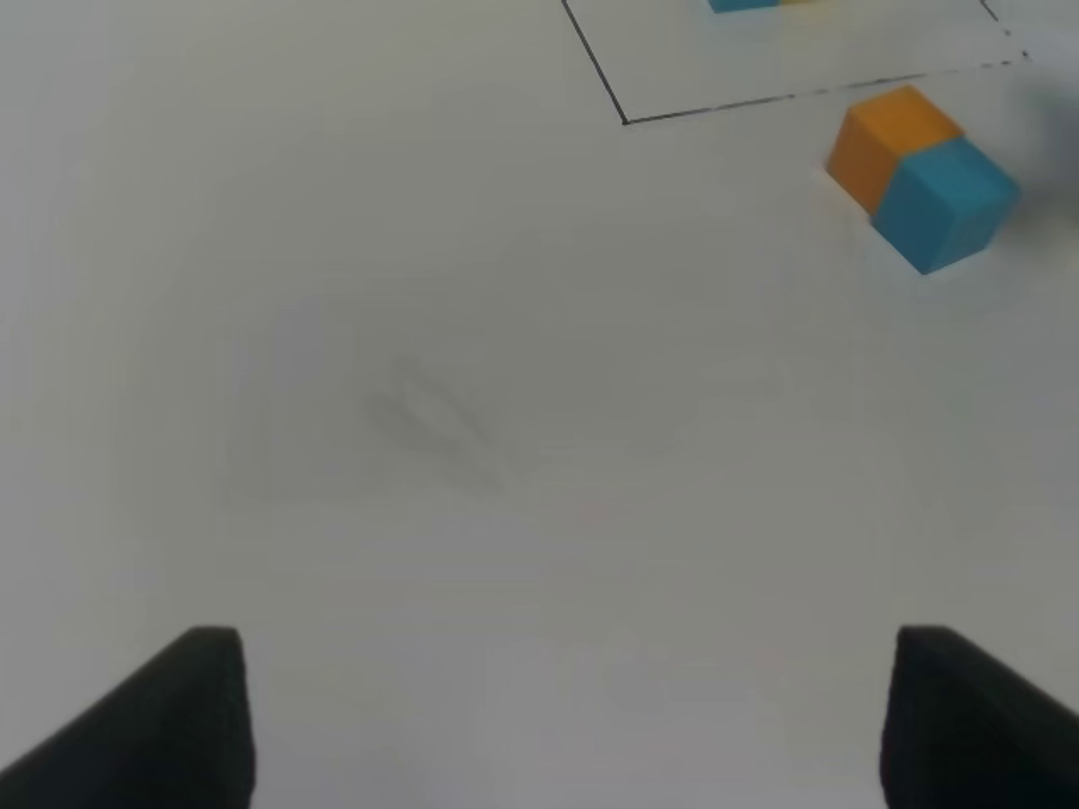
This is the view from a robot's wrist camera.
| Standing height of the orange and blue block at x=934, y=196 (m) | 0.04 |
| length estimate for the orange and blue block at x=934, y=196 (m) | 0.09 |
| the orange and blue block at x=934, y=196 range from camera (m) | 0.45 |
